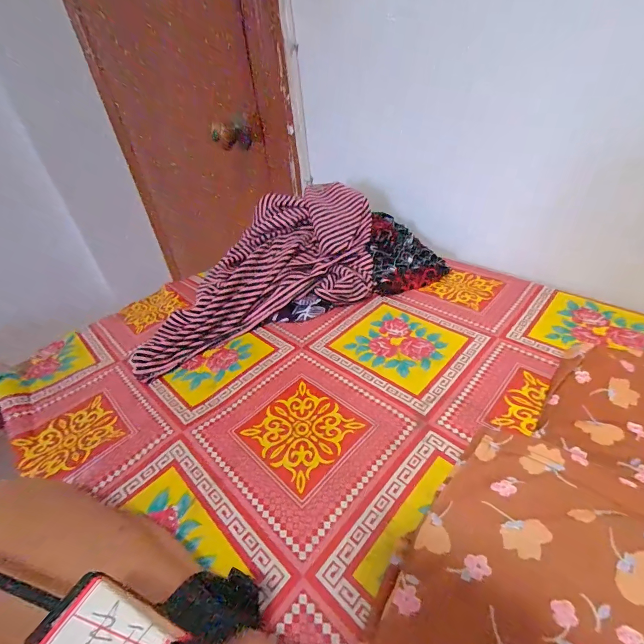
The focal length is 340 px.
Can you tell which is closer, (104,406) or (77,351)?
(104,406)

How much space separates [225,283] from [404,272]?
240mm

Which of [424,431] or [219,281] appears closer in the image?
[424,431]

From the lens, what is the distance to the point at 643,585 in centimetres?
18.8

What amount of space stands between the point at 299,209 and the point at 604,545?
44.5 cm

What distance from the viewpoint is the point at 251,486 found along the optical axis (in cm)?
26.6

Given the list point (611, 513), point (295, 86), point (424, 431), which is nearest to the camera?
point (611, 513)

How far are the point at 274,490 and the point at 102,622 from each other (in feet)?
0.458

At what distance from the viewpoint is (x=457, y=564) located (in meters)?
0.198

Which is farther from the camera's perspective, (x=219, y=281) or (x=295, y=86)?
(x=295, y=86)

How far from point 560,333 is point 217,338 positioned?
0.389m

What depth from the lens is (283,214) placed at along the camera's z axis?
1.559 ft

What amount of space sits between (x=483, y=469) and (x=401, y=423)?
73 millimetres

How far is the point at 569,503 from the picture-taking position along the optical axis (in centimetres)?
22.3

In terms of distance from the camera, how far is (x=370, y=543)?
0.747 ft

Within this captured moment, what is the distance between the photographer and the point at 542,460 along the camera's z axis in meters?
0.244

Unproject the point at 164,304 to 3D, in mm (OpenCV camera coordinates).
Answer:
(-229, -26, 495)

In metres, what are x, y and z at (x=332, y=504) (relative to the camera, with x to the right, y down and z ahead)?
(0.008, 0.134, 0.249)

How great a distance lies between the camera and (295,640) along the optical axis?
0.193 meters

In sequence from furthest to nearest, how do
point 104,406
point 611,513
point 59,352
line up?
1. point 59,352
2. point 104,406
3. point 611,513

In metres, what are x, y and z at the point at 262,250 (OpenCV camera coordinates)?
(-0.080, -0.095, 0.453)

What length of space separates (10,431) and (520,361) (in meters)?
0.503

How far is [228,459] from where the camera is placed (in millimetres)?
286
